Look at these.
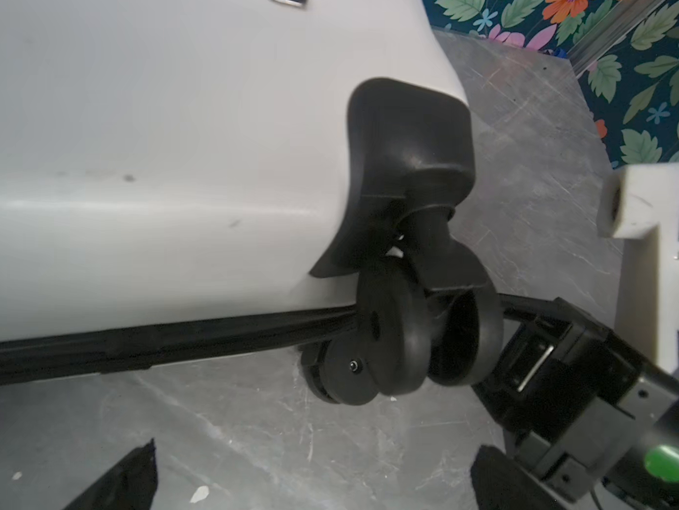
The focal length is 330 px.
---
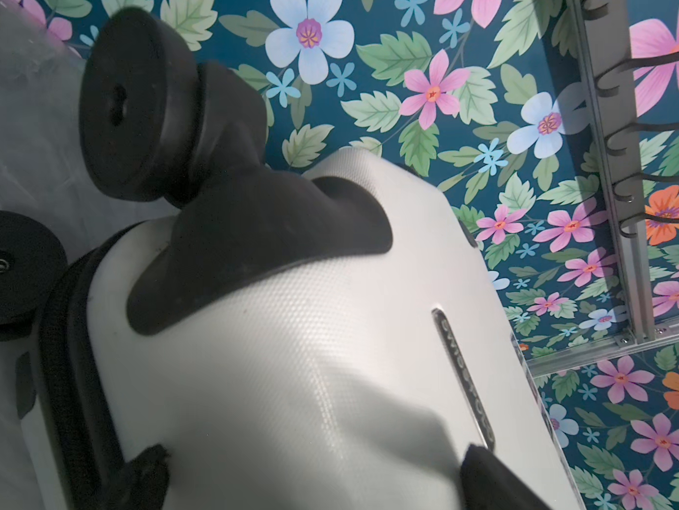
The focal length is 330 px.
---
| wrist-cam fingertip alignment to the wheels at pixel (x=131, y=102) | Left: 58 mm, up: 87 mm |
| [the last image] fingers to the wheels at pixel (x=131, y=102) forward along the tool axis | 57 mm |
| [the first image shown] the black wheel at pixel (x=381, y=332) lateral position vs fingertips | Right: 28 mm |
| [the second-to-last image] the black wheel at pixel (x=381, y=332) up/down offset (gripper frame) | Up: 6 mm |
